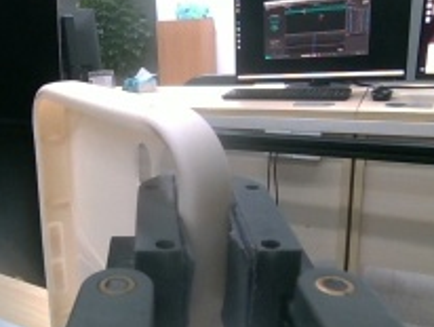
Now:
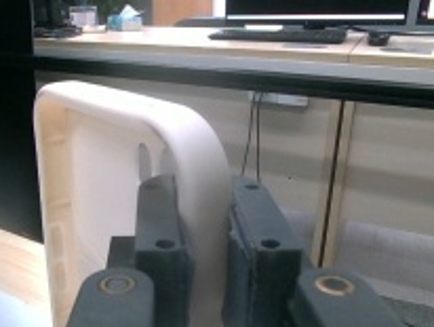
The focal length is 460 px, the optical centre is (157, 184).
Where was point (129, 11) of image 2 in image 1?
[144, 73]
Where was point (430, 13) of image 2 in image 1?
[428, 69]
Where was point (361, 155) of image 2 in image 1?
[375, 203]
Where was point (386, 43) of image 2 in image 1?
[389, 98]
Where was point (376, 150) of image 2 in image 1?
[388, 198]
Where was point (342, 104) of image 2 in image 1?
[353, 156]
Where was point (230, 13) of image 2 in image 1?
[240, 74]
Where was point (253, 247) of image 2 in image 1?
on the gripper
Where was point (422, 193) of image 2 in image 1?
out of view
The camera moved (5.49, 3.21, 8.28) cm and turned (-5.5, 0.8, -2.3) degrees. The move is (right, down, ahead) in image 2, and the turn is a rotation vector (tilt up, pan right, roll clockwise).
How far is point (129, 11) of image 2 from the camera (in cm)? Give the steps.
Match in image 1: (144, 73)
Lens distortion: small
Without the rotation = (144, 73) rotated by (5.5, -0.8, 2.3) degrees = (143, 24)
Parallax in x = 143 - 129 = 14 px
Pixels from centre = 143 - 157 = -14 px
Depth = (focal length * move right - pixels from centre * move ahead) / parallax = (460 * 5.49 - (-14) * 8.28) / 14 = (2525.4 - (-115.92)) / 14 = 2641.32 / 14 = 188.7 cm
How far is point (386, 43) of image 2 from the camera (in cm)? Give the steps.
Match in image 1: (389, 98)
Lens distortion: small
Without the rotation = (389, 98) rotated by (5.5, -0.8, 2.3) degrees = (390, 62)
Parallax in y = 62 - 43 = 19 px
Pixels from centre = 62 - 184 = -122 px
Depth = (focal length * move down - pixels from centre * move ahead) / parallax = (460 * 3.21 - (-122) * 8.28) / 19 = (1476.6 - (-1010.16)) / 19 = 2486.76 / 19 = 130.9 cm
